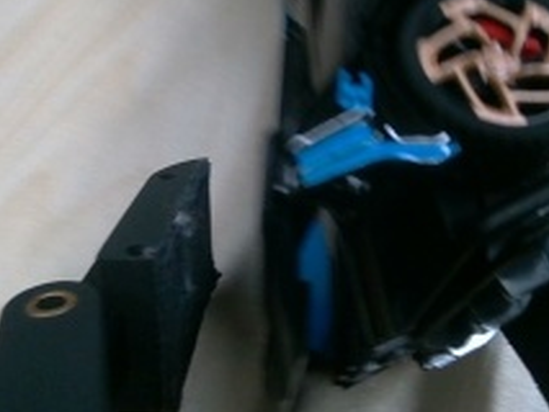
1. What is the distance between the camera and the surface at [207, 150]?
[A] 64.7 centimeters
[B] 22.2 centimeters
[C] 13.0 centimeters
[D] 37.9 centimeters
C
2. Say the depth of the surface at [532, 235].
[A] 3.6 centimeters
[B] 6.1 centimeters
B
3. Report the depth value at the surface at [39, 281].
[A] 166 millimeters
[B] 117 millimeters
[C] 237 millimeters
B
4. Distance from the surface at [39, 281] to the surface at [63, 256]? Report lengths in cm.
0.7 centimeters.
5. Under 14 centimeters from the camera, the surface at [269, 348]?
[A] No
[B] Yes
B
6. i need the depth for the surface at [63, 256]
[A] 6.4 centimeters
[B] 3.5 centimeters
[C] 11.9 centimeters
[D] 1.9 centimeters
C
